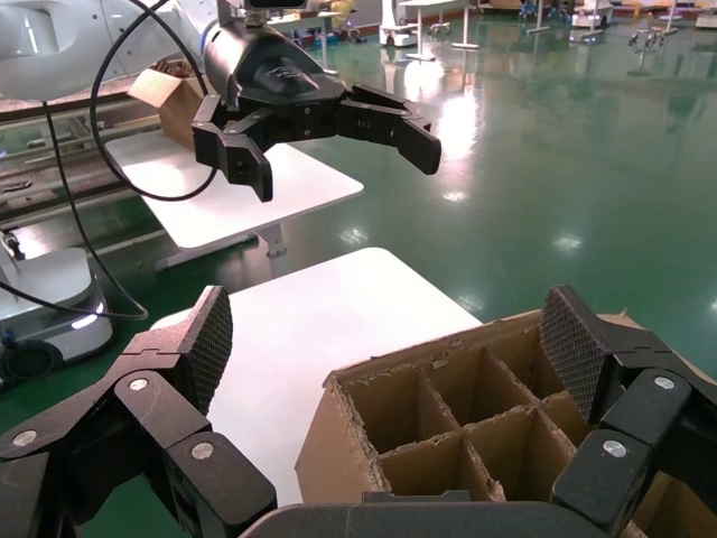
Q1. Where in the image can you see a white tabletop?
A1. x=323, y=324

